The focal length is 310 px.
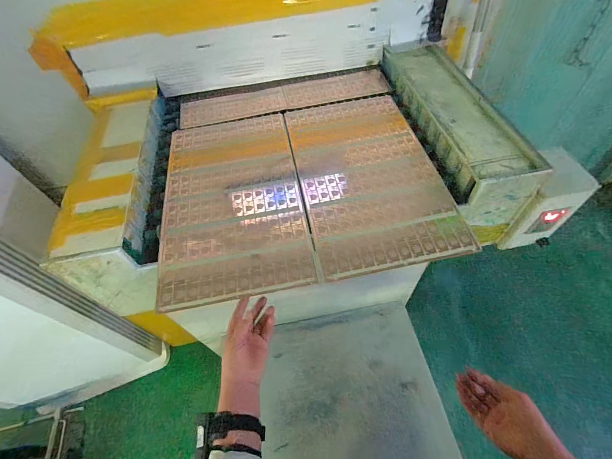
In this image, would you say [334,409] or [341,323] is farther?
[341,323]

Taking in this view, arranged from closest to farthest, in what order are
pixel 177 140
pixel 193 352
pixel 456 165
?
pixel 456 165 < pixel 177 140 < pixel 193 352

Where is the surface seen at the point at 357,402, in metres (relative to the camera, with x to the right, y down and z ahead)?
(0.150, 0.505, 0.894)

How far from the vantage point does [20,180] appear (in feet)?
2.990

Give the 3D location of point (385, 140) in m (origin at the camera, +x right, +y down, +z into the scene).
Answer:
(0.200, -0.225, 0.770)

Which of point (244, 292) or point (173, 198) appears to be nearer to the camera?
point (244, 292)

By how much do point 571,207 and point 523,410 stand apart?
488 mm

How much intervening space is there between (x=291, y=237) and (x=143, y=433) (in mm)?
1369

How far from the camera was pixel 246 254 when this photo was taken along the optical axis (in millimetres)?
616

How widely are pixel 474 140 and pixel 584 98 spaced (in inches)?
34.98

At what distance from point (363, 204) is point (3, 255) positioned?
3.084 ft

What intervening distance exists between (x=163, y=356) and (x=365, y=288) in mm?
1070

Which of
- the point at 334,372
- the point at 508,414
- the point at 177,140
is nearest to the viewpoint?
the point at 508,414

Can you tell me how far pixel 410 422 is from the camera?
0.862 metres

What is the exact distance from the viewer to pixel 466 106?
30.14 inches

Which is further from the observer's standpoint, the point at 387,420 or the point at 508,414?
the point at 387,420

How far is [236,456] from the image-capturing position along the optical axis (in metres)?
0.429

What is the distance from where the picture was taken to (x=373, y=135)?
2.588 feet

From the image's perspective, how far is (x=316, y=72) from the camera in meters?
0.980

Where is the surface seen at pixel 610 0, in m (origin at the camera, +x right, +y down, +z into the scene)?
(1.003, -0.754, 1.009)

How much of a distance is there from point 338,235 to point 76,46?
87.4 cm

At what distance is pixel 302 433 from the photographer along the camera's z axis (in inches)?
34.07

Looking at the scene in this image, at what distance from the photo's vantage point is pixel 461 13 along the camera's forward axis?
0.928m
